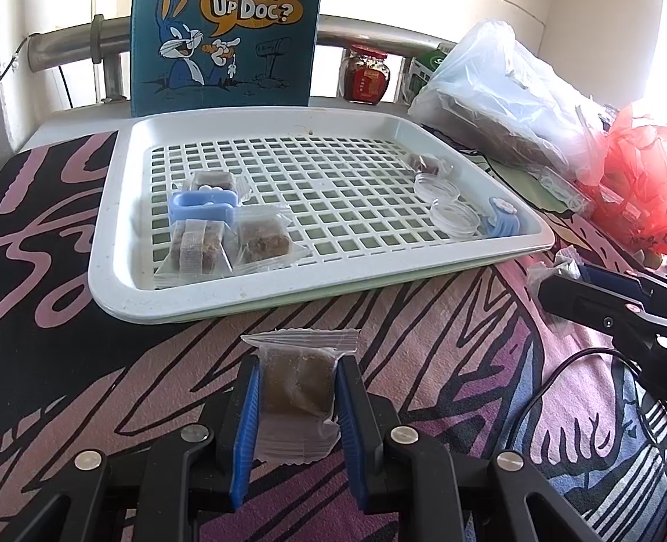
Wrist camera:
Q1. Could you check which is nearer to the camera, the spot at [118, 34] or the spot at [327, 316]?
A1. The spot at [327, 316]

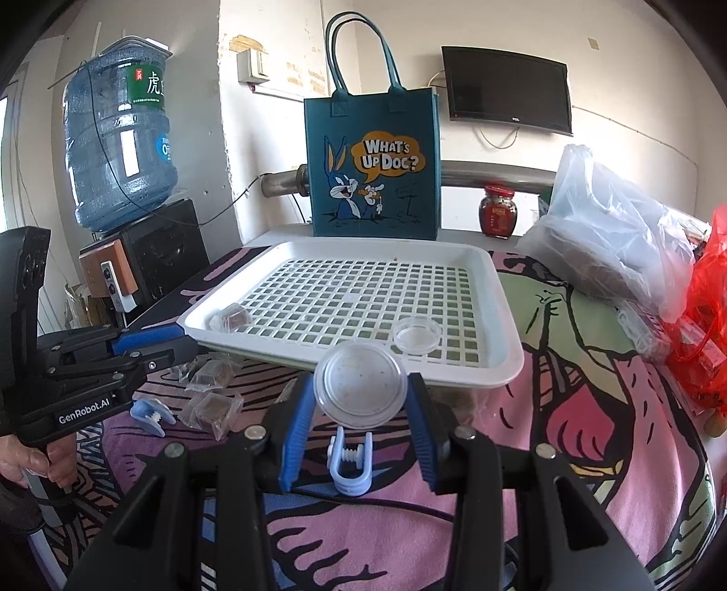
Q2. Could you check which is nearer to the camera, the spot at [479, 109] or the spot at [333, 445]?
A2. The spot at [333, 445]

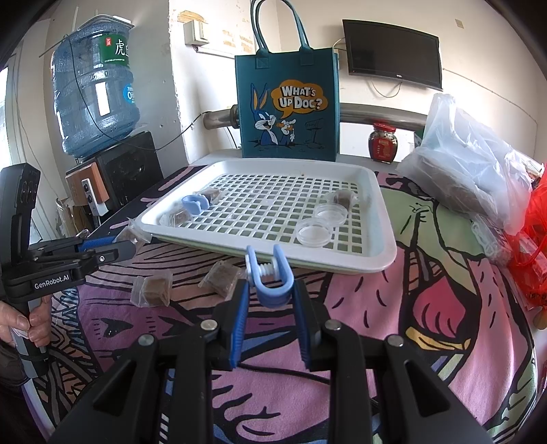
Q3. Could you check which is nearer to the camera, the spot at [261, 180] or the spot at [307, 137]?
A3. The spot at [261, 180]

